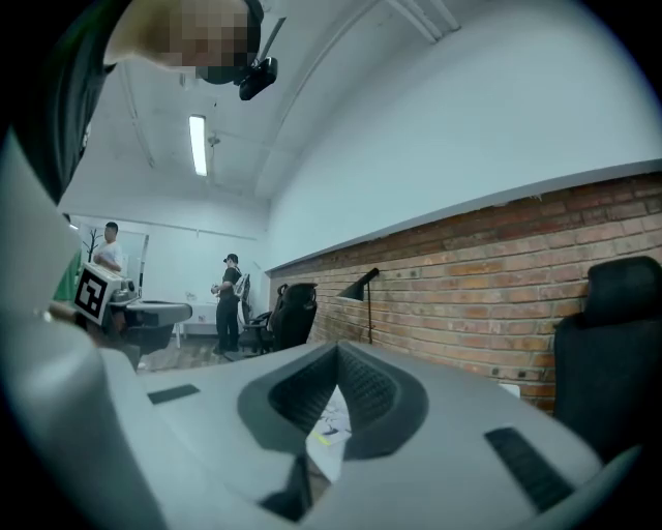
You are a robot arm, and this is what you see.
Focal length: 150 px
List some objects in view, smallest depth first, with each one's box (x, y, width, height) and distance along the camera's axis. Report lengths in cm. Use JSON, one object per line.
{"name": "black lamp", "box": [336, 268, 44, 76], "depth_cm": 78.1}
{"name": "black office chair", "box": [225, 284, 92, 76], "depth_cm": 91.6}

